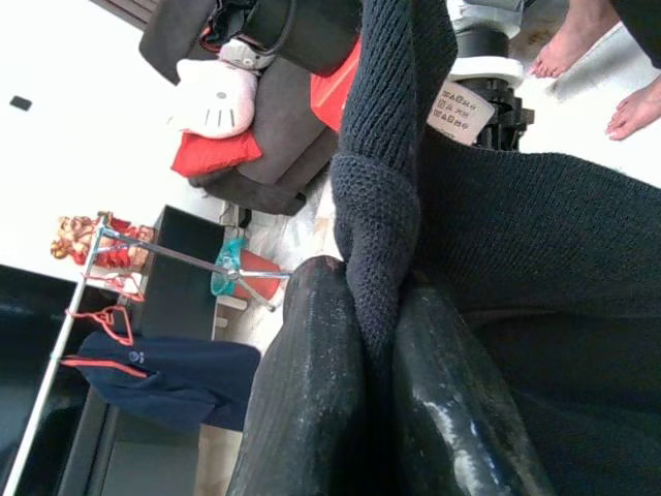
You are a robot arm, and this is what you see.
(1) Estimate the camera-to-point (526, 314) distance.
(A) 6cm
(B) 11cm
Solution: B
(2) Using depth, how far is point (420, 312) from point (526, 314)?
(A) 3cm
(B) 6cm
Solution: B
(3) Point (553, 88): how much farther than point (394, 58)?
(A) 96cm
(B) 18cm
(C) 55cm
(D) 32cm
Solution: A
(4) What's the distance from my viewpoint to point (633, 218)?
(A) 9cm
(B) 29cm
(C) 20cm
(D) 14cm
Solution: A
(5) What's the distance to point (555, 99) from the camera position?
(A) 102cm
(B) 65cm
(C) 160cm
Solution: A
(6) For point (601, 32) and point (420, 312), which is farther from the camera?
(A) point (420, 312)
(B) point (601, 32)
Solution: B
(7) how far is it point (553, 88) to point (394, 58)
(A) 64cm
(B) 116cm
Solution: B
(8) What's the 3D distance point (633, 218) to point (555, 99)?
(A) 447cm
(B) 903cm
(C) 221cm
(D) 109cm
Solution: D
